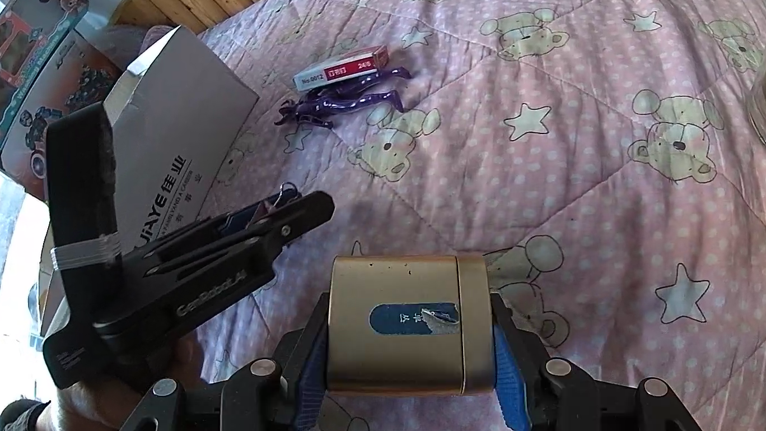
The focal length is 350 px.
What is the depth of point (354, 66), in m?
0.23
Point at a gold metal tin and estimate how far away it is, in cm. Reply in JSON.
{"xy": [407, 325], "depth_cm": 9.9}
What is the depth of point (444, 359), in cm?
9.4
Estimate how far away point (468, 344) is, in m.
0.10
